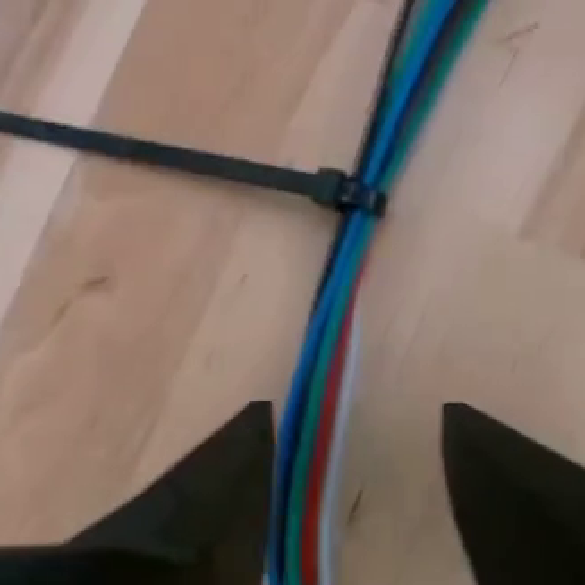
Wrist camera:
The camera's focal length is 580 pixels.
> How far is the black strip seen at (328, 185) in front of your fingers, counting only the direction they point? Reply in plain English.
Ignoring sideways offset, the black strip seen at (328, 185) is ahead of the fingertips along the gripper's pointing direction by 3.0 centimetres.
